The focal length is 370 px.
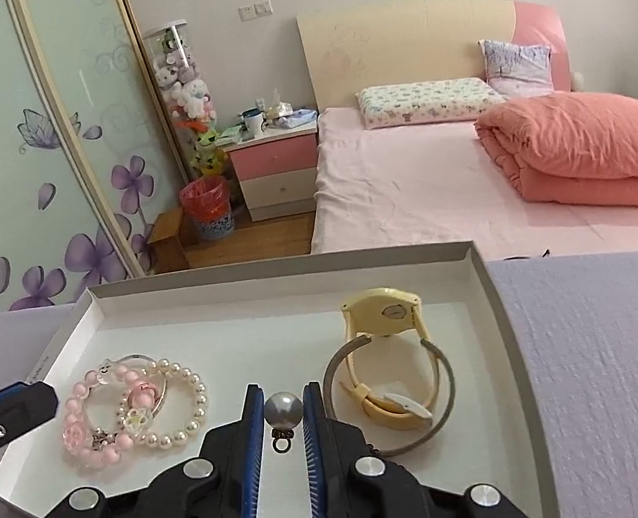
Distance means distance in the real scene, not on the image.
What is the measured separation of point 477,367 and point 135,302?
0.273 m

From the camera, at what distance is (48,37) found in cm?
104.7

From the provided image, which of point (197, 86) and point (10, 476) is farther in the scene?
point (197, 86)

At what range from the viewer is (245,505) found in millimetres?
61

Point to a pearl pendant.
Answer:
(282, 410)

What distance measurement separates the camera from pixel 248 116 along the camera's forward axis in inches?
71.47

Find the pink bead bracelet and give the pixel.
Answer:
[95, 420]

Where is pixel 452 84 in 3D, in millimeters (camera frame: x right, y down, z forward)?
(673, -880, 1643)

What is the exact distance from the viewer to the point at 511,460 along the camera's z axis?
147 mm

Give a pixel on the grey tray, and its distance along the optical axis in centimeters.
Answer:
(506, 344), 18.4 centimeters

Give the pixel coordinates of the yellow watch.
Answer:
[391, 356]

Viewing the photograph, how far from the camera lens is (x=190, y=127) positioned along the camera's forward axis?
187.4 cm

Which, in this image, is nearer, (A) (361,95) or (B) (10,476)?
(B) (10,476)

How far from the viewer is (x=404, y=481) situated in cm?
6.6

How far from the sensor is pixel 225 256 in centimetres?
178.4

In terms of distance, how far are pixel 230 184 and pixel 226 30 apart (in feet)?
2.942

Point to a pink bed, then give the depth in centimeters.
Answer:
(436,192), 102.2 centimeters

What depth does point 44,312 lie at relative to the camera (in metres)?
0.347

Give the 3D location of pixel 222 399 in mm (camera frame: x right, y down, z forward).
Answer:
(-59, 87, 214)

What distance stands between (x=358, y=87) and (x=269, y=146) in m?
0.579

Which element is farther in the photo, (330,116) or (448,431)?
(330,116)

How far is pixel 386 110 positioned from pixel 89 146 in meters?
1.274
